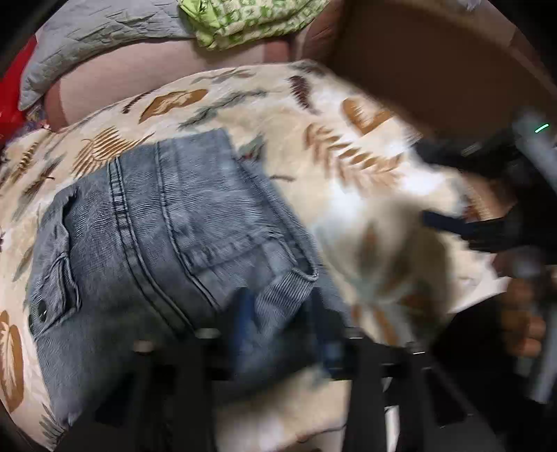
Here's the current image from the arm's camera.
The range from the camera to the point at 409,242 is 186 mm.
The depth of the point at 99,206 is 107 mm.
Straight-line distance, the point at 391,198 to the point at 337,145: 103 mm.
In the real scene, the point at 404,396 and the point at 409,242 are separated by 177 mm, point to point.
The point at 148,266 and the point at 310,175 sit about 172 mm from each other.
